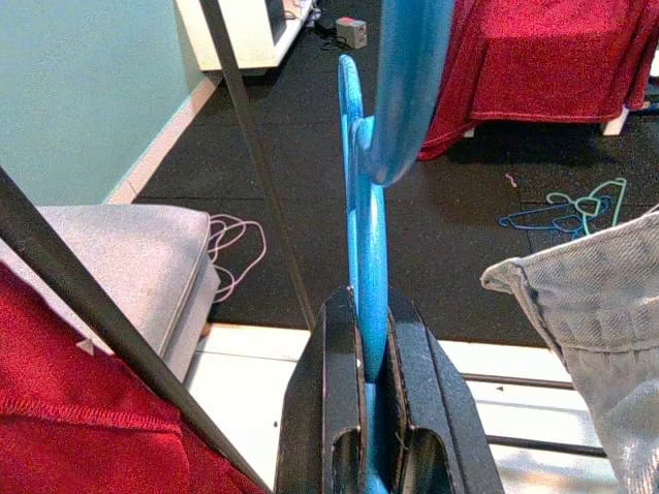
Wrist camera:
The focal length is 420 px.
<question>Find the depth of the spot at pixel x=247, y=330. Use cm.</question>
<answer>101.4 centimeters</answer>
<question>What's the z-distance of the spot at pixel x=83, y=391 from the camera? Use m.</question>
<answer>0.205 meters</answer>
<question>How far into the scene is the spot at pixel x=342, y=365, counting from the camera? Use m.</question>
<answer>0.074 meters</answer>
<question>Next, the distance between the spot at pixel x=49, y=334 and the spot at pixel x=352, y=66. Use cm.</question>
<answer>17.8 centimeters</answer>
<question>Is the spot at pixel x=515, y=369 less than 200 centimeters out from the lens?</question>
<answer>Yes</answer>
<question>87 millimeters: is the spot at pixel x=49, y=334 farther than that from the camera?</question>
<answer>Yes</answer>
